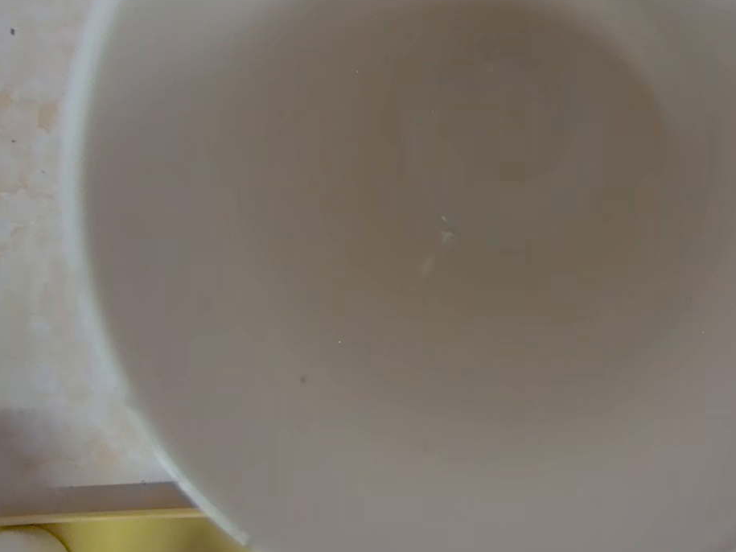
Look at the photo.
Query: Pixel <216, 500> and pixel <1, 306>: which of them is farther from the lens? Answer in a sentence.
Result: Depth comparison of pixel <216, 500> and pixel <1, 306>: the farther is pixel <1, 306>.
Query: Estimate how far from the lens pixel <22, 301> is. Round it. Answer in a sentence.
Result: The distance between the camera and pixel <22, 301> comes out to 0.43 metres.
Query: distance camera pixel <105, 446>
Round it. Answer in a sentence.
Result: Pixel <105, 446> is at a depth of 0.41 metres.
